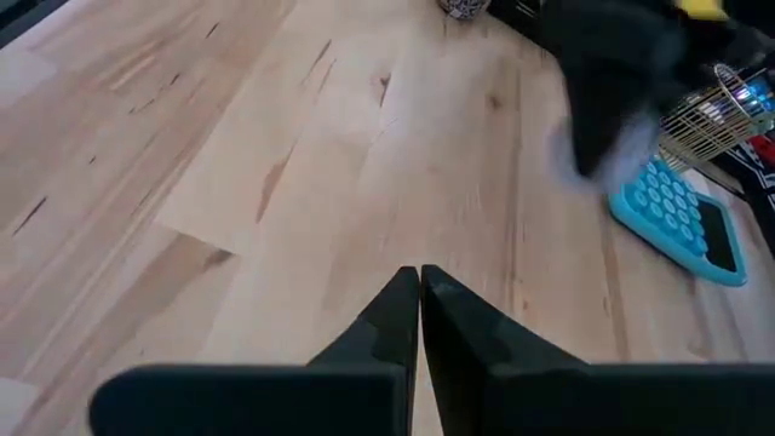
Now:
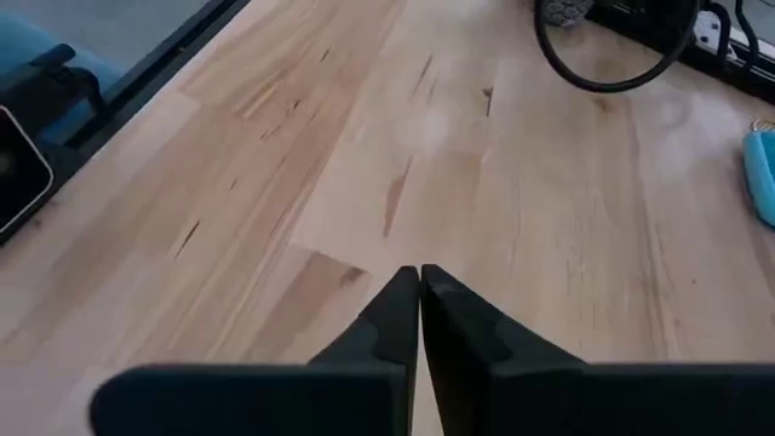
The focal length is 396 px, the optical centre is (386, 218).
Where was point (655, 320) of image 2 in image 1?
[508, 302]
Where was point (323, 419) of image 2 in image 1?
on the gripper
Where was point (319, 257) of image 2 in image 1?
[185, 239]
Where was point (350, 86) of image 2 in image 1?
[238, 64]
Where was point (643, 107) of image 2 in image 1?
[530, 107]
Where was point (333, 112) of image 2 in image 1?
[216, 90]
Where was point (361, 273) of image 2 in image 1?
[229, 256]
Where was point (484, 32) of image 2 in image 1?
[389, 19]
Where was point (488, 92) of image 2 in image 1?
[385, 81]
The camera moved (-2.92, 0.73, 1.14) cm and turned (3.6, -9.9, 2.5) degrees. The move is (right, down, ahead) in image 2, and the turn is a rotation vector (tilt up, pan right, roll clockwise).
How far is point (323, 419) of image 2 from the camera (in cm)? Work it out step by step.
In image 1: it moves with the camera, so can't triangulate
Depth by eye: about 3.5 cm
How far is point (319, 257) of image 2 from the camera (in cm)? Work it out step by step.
In image 1: (185, 239)
Lens distortion: small
With the camera's turn undone = (185, 239) rotated by (-3.6, 9.9, -2.5) degrees = (266, 269)
Parallax in x = 266 - 319 = -53 px
Pixels from centre = 266 - 386 = -120 px
Depth = (focal length * move right - pixels from centre * move ahead) / parallax = (396 * (-2.92) - (-120) * 1.14) / (-53) = (-1156.32 - (-136.8)) / (-53) = -1019.52 / (-53) = 19.2 cm
